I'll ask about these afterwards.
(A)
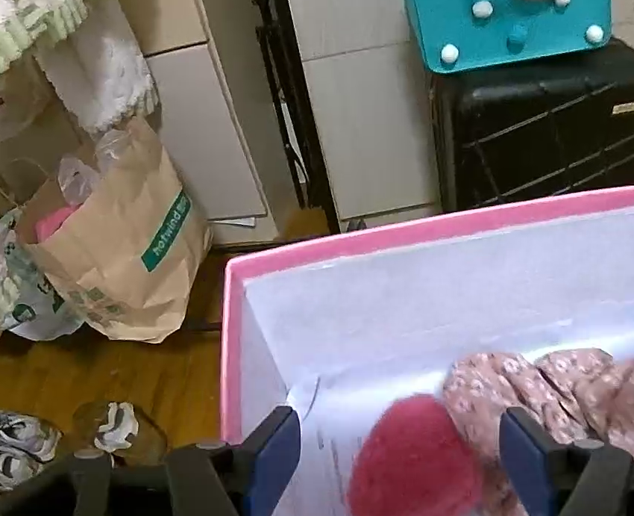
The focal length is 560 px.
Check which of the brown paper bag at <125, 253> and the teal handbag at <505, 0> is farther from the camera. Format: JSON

{"answer": "brown paper bag"}

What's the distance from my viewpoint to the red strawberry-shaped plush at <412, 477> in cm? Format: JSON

{"answer_cm": 21.7}

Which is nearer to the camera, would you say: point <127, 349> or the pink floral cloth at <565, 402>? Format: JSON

{"answer": "pink floral cloth at <565, 402>"}

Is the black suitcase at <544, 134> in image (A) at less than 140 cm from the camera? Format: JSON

{"answer": true}

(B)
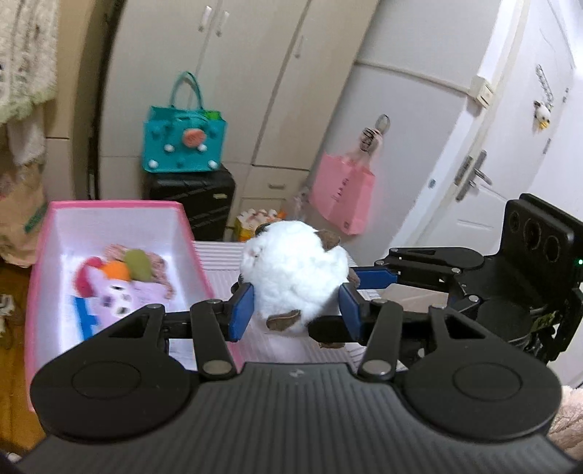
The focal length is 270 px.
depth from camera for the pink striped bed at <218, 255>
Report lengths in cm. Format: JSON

{"answer_cm": 49.1}

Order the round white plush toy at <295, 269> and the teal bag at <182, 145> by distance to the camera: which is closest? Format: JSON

{"answer": "round white plush toy"}

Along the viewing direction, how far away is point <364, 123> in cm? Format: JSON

{"answer_cm": 115.1}

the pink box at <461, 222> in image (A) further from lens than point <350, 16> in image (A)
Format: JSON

{"answer": false}

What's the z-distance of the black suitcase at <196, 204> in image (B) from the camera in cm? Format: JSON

{"answer_cm": 98.6}

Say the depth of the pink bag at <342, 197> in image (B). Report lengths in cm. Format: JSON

{"answer_cm": 113.6}

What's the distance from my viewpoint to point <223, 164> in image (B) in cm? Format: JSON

{"answer_cm": 120.0}

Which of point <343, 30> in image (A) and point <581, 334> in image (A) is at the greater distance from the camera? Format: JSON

{"answer": "point <343, 30> in image (A)"}

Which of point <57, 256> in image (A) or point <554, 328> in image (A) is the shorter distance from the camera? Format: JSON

{"answer": "point <554, 328> in image (A)"}

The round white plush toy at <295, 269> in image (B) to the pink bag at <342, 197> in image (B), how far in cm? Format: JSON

{"answer_cm": 102.1}

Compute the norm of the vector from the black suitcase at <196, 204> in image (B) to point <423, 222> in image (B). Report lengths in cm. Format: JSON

{"answer_cm": 87.9}

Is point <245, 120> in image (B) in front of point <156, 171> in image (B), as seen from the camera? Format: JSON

{"answer": false}

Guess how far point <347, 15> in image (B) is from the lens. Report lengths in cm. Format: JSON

{"answer_cm": 96.8}

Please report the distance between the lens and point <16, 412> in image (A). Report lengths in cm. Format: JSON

{"answer_cm": 113.9}

